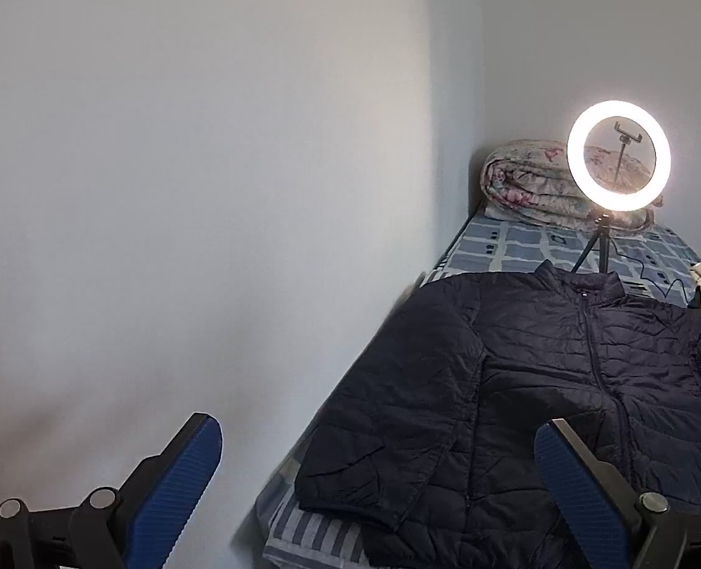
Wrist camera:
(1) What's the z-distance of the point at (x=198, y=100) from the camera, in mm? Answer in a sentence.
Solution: The camera sees the point at (x=198, y=100) at a depth of 257 millimeters.
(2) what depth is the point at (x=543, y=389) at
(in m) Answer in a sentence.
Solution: The depth of the point at (x=543, y=389) is 0.455 meters.
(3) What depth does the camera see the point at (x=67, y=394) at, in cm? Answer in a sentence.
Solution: The point at (x=67, y=394) has a depth from the camera of 19.1 centimeters.
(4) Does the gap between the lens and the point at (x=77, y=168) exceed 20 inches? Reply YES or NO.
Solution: NO
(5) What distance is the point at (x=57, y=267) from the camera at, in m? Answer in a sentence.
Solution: Relative to the camera, the point at (x=57, y=267) sits at a depth of 0.181 meters.
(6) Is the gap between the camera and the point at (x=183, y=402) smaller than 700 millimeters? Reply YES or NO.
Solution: YES
